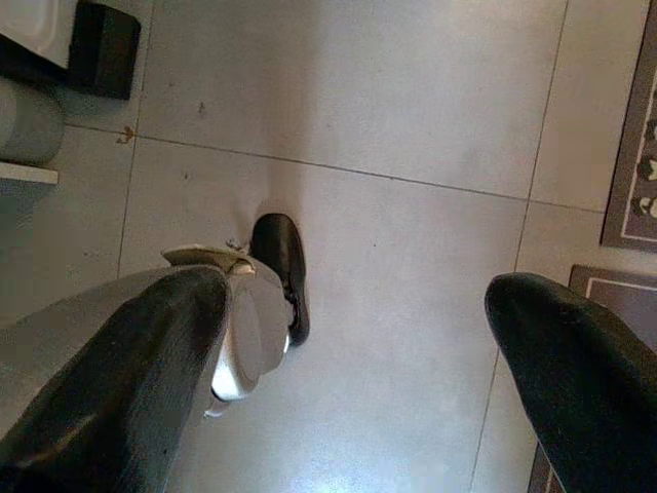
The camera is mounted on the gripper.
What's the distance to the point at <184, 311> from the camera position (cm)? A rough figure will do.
8 cm
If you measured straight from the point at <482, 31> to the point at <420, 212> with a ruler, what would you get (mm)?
263 mm
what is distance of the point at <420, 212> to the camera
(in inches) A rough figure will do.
24 in
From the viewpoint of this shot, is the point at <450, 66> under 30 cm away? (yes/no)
no
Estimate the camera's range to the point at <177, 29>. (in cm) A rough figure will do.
58 cm
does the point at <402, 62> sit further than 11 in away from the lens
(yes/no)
yes
